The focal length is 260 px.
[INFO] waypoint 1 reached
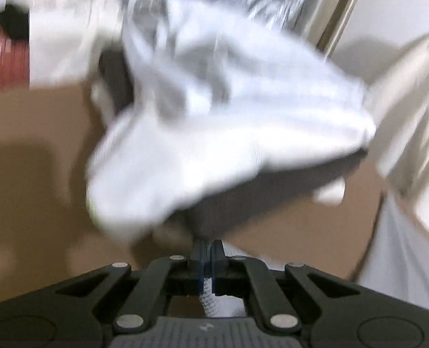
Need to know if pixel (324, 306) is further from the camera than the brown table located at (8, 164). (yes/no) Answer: no
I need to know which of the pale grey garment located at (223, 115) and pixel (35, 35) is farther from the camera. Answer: pixel (35, 35)
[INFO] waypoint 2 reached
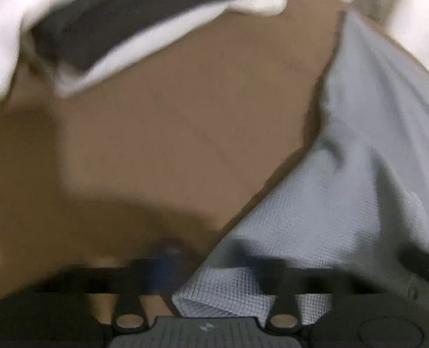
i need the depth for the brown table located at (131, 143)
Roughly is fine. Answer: about 20cm
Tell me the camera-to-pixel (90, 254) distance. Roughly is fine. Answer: about 16cm
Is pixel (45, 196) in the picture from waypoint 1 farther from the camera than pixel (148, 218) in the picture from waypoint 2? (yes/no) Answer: yes
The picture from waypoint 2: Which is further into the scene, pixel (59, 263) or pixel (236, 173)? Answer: pixel (236, 173)
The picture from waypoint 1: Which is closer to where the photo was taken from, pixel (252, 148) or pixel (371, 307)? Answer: pixel (371, 307)
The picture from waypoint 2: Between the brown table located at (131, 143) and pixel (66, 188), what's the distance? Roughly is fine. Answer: about 6cm
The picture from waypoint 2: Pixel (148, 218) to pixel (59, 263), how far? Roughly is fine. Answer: about 7cm
